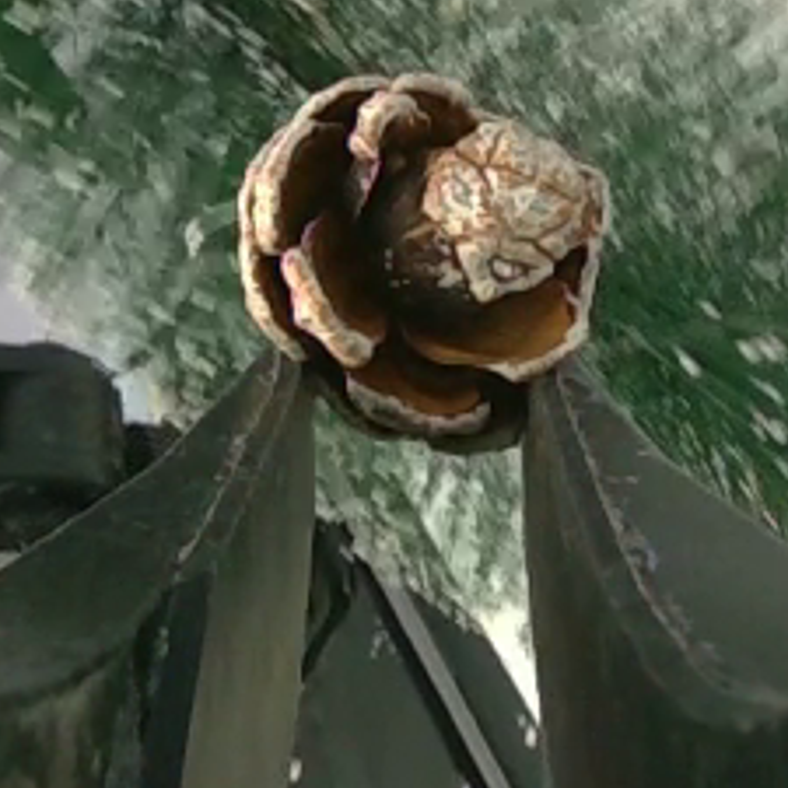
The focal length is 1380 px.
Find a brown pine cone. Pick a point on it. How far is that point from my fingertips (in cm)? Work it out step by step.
Where the fingertips would meet: at (410, 383), depth ≈ 14.9 cm
Brown pine cone: at (418, 232), depth ≈ 12.8 cm
Forward = object depth − fingertip depth = 12.8 − 14.9 = -2.1 cm
Right of the fingertips ≈ 0.1 cm
Down from the fingertips ≈ -1.7 cm
Distance = √(forward² + right² + down²) = √((-2.1)² + 0.1² + (-1.7)²) = 2.7 cm
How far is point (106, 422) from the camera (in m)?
0.58
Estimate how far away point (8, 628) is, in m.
0.07
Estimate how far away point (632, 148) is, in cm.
19.4
